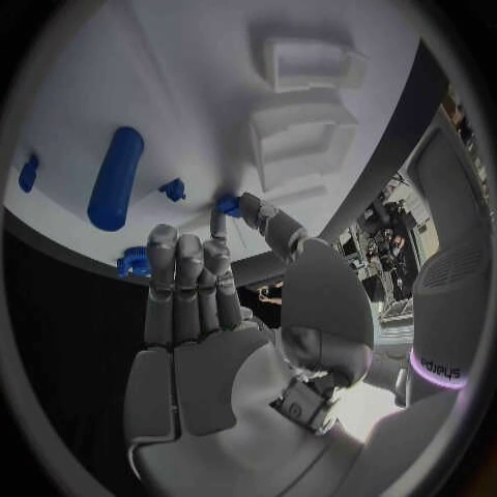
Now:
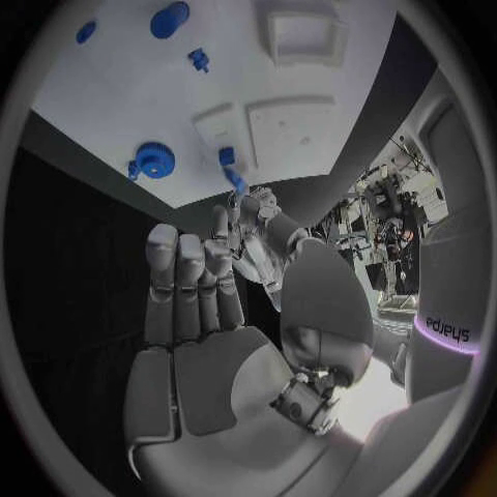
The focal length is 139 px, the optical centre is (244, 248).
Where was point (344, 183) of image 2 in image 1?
[334, 235]
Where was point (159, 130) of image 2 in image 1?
[143, 238]
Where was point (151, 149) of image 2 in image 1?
[138, 254]
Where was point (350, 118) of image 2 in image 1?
[341, 194]
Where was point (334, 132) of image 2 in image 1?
[325, 209]
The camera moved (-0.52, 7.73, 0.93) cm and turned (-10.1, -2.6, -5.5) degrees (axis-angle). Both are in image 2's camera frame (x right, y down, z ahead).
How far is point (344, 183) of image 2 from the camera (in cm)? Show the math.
Match in image 1: (334, 235)
Lens distortion: too large to triangulate
Depth ~ 30.0 cm
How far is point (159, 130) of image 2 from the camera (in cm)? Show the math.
Match in image 1: (143, 238)
Lens distortion: too large to triangulate
Depth ~ 14.0 cm
